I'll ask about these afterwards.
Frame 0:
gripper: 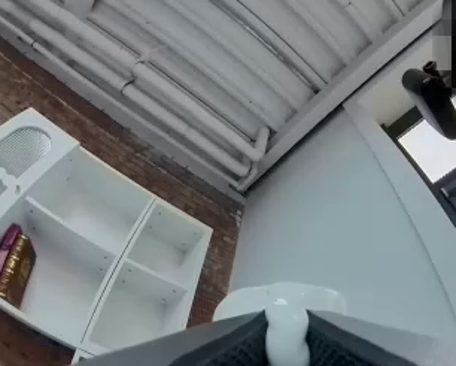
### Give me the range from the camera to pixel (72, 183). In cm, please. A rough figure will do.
107

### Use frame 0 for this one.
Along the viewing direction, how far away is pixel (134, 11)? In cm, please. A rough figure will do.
147

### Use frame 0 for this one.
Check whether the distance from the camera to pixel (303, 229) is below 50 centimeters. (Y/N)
N

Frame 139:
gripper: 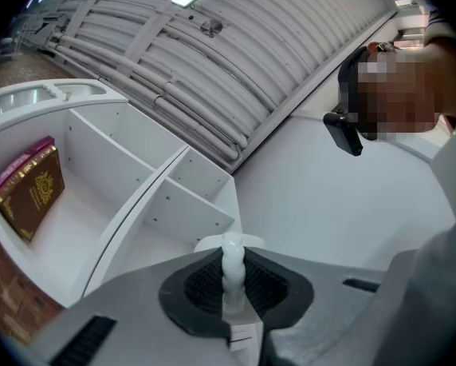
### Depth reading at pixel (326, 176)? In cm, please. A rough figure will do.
57

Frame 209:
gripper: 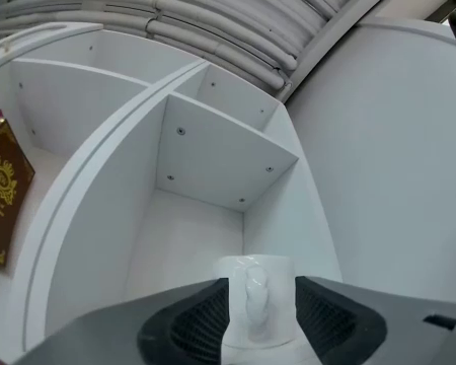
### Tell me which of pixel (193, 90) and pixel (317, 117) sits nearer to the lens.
pixel (193, 90)

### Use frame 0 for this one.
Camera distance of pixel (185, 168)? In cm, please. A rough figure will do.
176

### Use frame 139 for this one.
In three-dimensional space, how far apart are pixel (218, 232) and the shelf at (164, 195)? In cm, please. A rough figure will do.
23

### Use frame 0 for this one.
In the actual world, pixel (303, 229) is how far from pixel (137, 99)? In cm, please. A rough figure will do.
130

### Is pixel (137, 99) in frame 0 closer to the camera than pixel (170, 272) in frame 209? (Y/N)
N

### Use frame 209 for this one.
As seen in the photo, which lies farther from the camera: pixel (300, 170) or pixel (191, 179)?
pixel (191, 179)

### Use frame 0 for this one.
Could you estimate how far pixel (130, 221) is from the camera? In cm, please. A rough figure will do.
115

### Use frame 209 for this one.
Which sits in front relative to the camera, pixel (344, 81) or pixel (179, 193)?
pixel (179, 193)

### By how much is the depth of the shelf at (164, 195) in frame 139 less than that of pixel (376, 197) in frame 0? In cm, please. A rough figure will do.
39

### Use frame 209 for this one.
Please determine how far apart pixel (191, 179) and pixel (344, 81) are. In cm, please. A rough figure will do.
104

